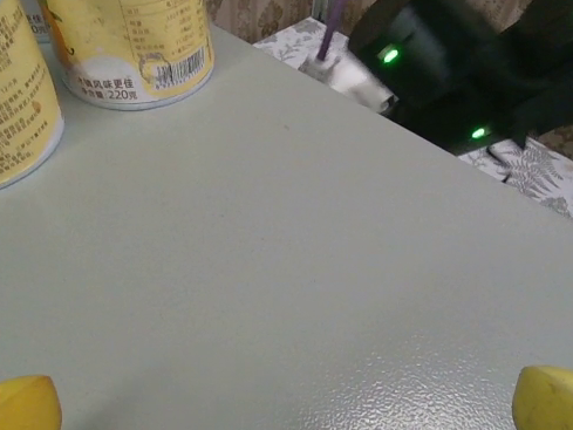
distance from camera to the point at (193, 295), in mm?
Looks like 149 millimeters.
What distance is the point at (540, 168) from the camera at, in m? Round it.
0.72 meters from the camera.
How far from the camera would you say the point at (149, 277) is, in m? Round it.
Estimated at 0.15 meters.
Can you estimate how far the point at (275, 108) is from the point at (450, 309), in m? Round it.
roughly 0.12 meters
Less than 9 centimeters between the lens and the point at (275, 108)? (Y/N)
N
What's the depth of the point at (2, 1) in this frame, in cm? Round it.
The depth is 15 centimeters.
